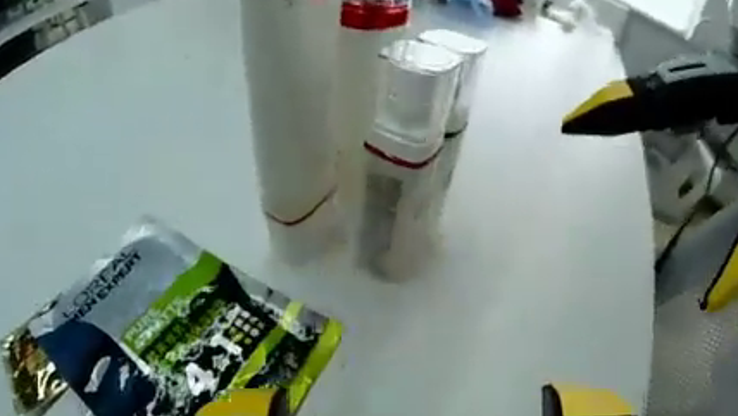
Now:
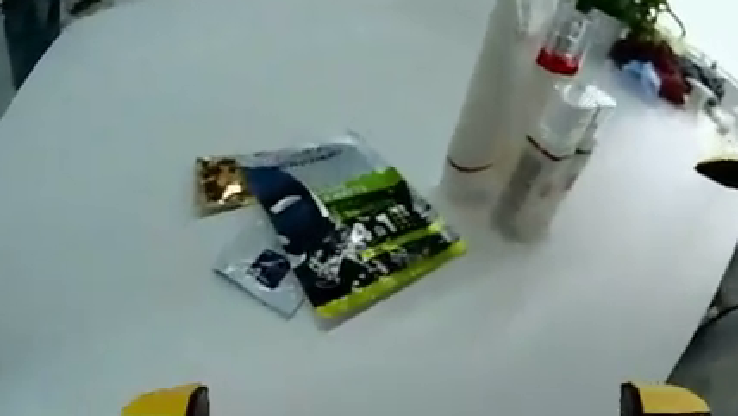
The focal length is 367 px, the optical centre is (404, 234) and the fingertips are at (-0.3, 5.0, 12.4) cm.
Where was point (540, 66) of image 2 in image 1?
[350, 30]
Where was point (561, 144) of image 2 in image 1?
[422, 139]
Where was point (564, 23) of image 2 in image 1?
out of view
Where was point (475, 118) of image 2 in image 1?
[274, 145]
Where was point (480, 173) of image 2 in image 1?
[315, 214]
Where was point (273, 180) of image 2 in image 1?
[76, 342]
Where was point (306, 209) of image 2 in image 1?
[122, 374]
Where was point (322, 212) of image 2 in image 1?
[141, 370]
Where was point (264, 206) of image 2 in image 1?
[77, 390]
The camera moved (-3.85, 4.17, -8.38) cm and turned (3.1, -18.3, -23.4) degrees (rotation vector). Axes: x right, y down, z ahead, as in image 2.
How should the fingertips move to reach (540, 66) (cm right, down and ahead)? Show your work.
In image 1: (350, 30)
Lens distortion: too large to triangulate
Estimated depth ~ 22.7 cm
Right of the camera ~ 9.6 cm
Down from the camera ~ -11.9 cm
From the fingertips = (right, down, depth) - fingertips = (9.6, -11.9, 22.7) - (-0.3, 5.0, 12.4) = (9.9, -16.9, 10.3) cm
Between the fingers? no
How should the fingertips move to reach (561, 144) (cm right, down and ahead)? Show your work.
In image 1: (422, 139)
Lens distortion: too large to triangulate
Estimated depth ~ 21.1 cm
Right of the camera ~ 9.9 cm
Down from the camera ~ -5.7 cm
From the fingertips = (right, down, depth) - fingertips = (9.9, -5.7, 21.1) - (-0.3, 5.0, 12.4) = (10.2, -10.7, 8.7) cm
Between the fingers? no
